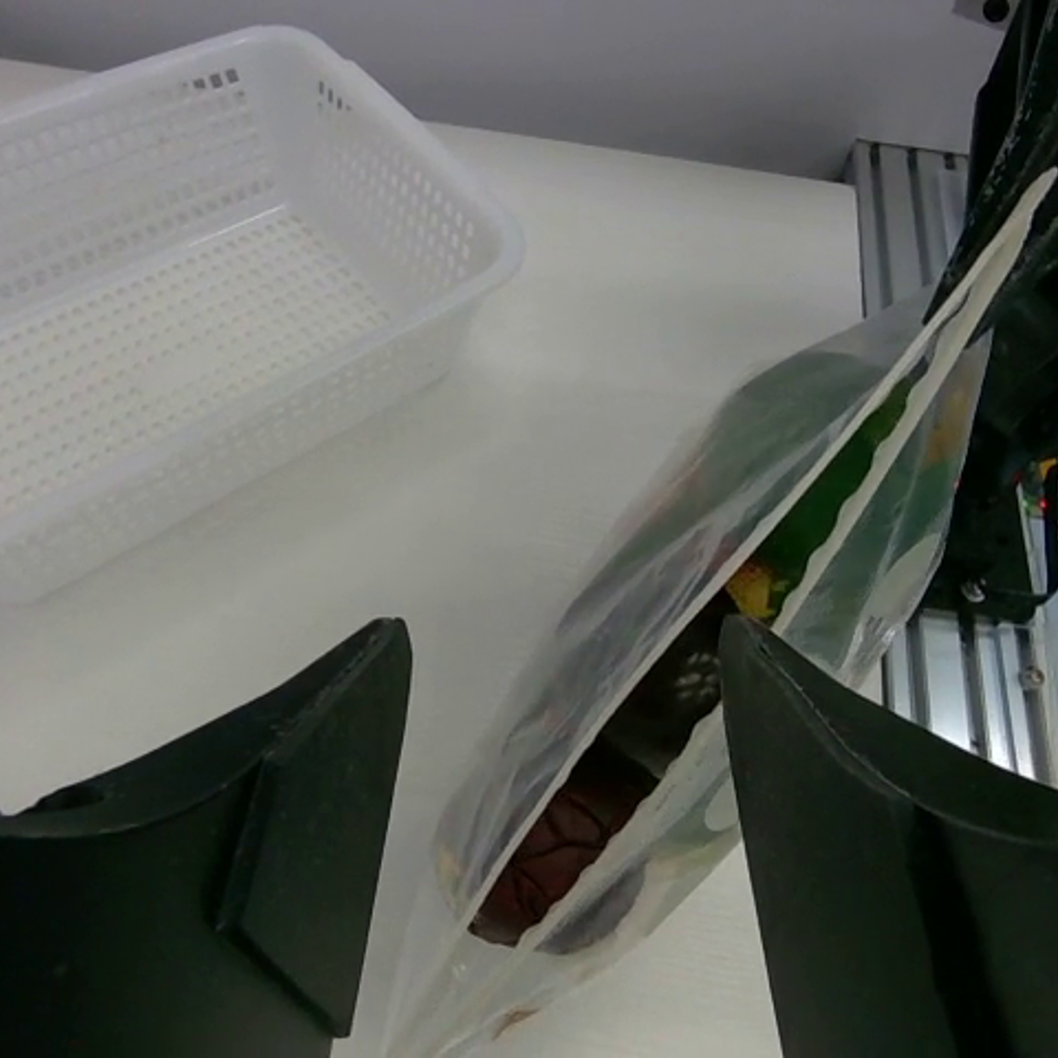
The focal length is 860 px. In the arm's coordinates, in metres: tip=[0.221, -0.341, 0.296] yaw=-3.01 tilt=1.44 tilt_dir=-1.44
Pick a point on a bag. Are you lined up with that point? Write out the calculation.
Bag: pixel (843, 472)
Spot straight below the gripper: (544, 910)
Offset right in the image ≈ 0.056 m
Offset up in the image ≈ 0.038 m
Image right, in the arm's axes = (cos(yaw), sin(yaw)) = (cos(-3.01), sin(-3.01)) = (-0.991, -0.131)
Image up, in the arm's axes = (-sin(yaw), cos(yaw)) = (0.131, -0.991)
Move = offset right * image right + offset up * image up = 0.056 * (-0.991, -0.131) + 0.038 * (0.131, -0.991) = (-0.051, -0.045) m
Goal = tip + move = (0.221, -0.341) + (-0.051, -0.045) = (0.170, -0.386) m
Length of the move = sqrt((-0.051)^2 + (-0.045)^2) = 0.068 m
Lined up (within 0.02 m)? 0.068 >= 0.02, so no
